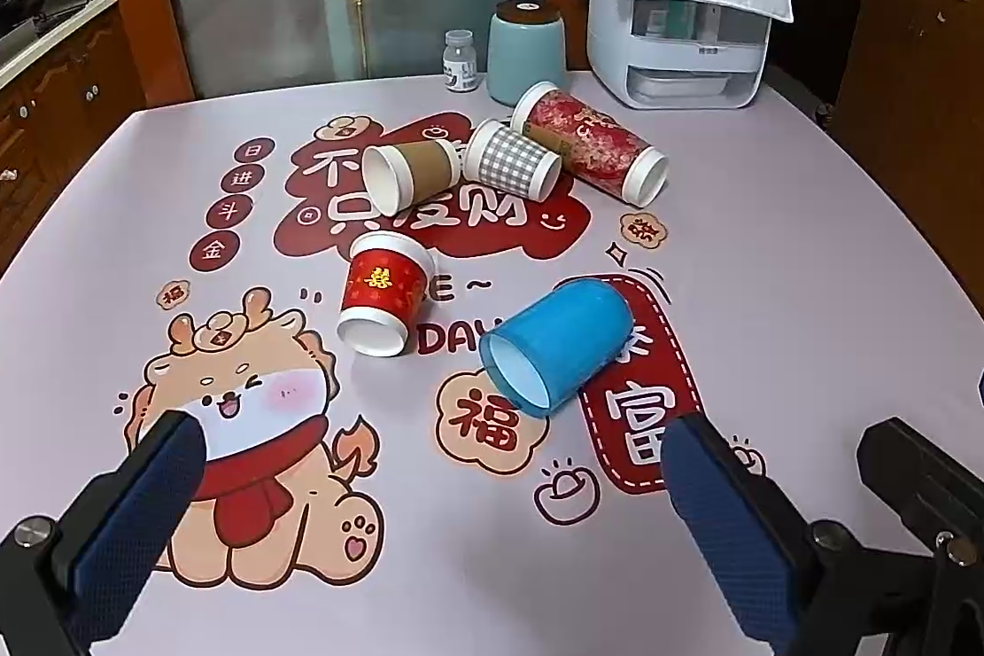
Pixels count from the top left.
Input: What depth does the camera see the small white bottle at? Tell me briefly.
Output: Estimated at 77.3 centimeters.
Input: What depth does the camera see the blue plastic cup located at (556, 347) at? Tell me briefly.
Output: Estimated at 36.1 centimeters.
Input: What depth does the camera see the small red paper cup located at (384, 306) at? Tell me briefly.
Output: Estimated at 40.1 centimeters.
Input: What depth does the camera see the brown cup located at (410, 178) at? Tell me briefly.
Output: Estimated at 53.7 centimeters.
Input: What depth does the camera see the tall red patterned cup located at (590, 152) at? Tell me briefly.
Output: Estimated at 55.1 centimeters.
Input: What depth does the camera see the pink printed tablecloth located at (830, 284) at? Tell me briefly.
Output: Estimated at 45.7 centimeters.
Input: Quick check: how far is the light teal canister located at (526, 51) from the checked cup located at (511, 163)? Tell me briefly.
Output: Just about 23.2 centimeters.
